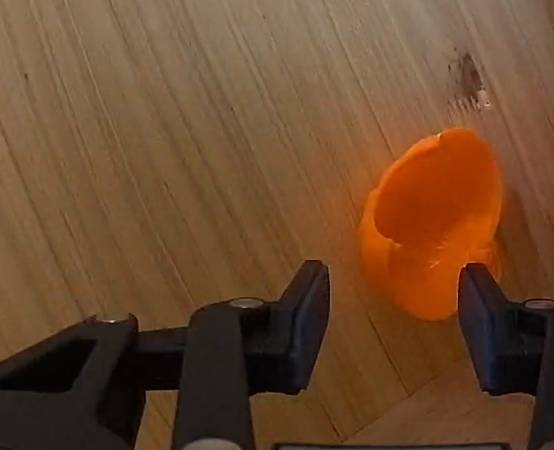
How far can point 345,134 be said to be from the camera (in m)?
0.184

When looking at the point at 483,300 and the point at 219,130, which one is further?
the point at 219,130

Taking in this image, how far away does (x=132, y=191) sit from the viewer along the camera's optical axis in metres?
0.166

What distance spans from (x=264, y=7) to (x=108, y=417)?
0.453 ft

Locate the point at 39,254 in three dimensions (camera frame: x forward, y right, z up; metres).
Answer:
(0.158, -0.065, -0.010)

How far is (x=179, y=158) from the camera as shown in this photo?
0.557 feet

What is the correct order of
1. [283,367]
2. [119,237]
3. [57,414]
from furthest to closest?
1. [119,237]
2. [283,367]
3. [57,414]

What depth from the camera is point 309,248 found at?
18.1 cm

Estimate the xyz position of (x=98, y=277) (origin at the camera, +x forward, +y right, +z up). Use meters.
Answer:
(0.163, -0.049, -0.015)

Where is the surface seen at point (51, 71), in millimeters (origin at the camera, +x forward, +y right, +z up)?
(158, -64, 40)

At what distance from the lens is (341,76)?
0.604 ft

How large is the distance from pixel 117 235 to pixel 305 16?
87 millimetres

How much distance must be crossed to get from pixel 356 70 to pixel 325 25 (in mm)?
17

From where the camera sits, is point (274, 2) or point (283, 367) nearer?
point (283, 367)

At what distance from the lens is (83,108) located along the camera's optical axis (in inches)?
6.34

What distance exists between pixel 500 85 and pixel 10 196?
0.155 m

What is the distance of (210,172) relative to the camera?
0.173 m

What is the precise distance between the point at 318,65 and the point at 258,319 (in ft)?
0.337

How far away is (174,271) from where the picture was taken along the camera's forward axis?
0.556 feet

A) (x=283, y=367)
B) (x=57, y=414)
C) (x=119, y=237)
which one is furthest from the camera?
(x=119, y=237)

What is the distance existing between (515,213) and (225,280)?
0.098m

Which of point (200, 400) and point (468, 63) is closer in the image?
point (200, 400)

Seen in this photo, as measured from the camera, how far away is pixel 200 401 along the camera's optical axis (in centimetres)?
7.3
